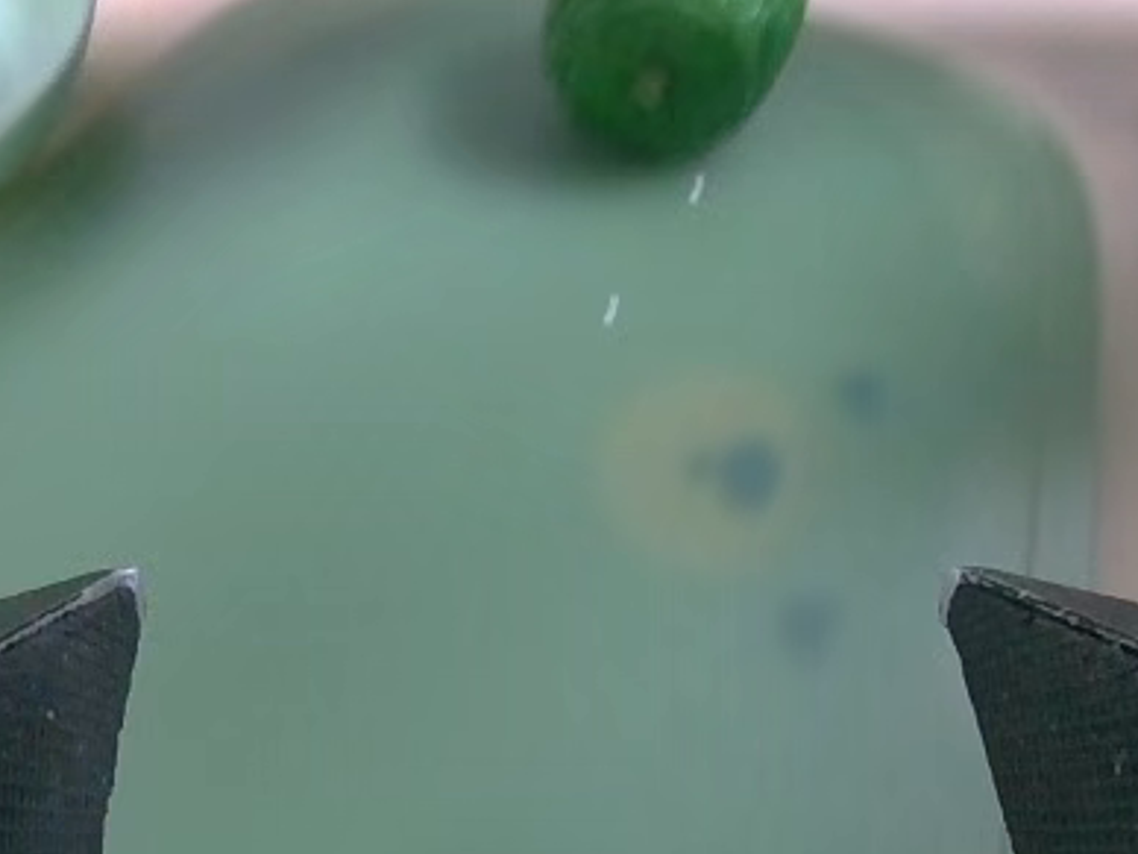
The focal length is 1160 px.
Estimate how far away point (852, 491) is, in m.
0.193
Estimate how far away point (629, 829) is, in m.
0.154
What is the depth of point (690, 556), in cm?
18.5
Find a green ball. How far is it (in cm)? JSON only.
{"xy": [673, 7], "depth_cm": 21.8}
